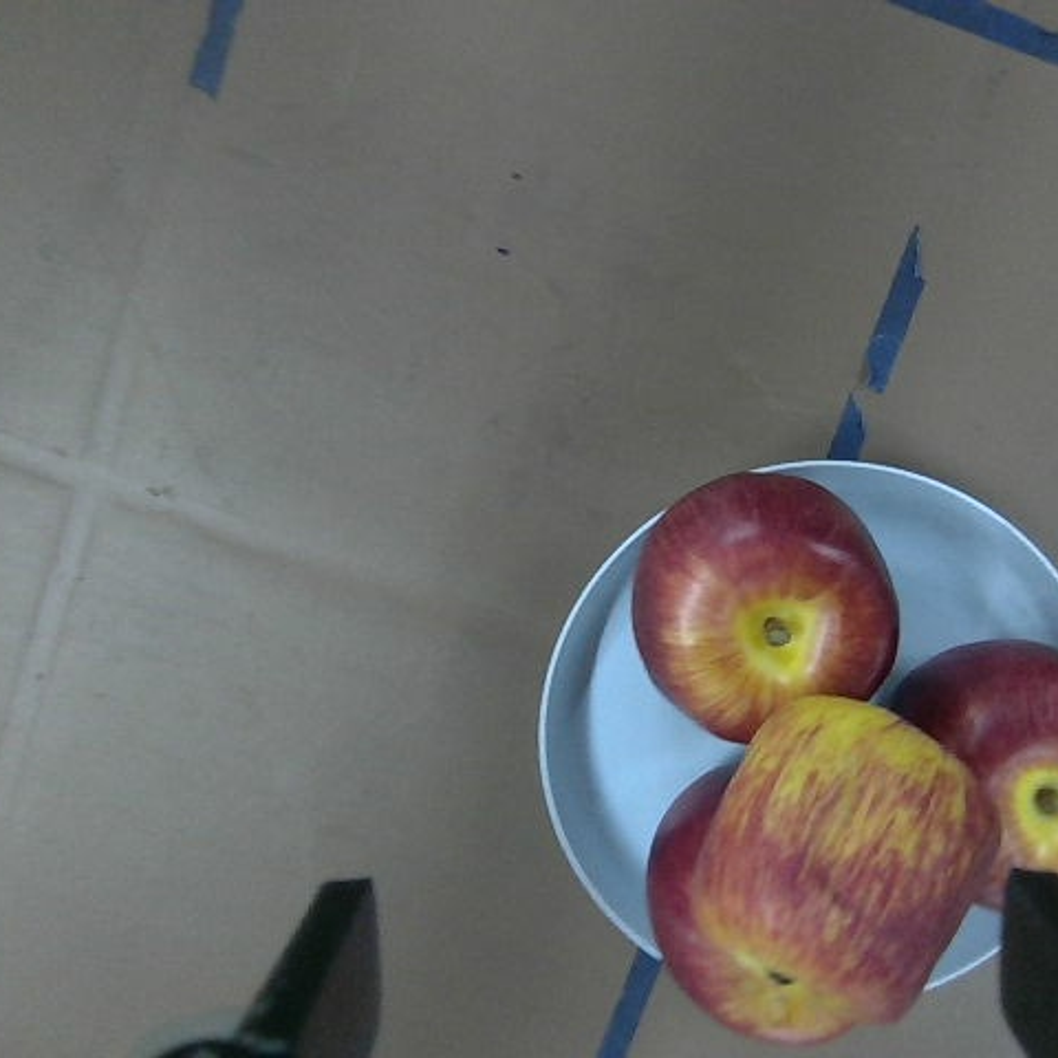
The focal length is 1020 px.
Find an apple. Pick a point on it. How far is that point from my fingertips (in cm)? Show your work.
Where the fingertips would meet: pixel (684, 901), depth ≈ 16.0 cm
Apple: pixel (763, 589), depth ≈ 26.9 cm
Ahead = object depth − fingertip depth = 26.9 − 16.0 = 10.9 cm
Right of the fingertips ≈ 2.9 cm
Down from the fingertips ≈ -4.3 cm
Straight-line distance = √(ahead² + right² + down²) = √(10.9² + 2.9² + (-4.3)²) = 12.1 cm
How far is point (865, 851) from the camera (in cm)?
22.9
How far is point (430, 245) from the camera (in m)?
0.331
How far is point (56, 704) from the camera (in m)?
0.355
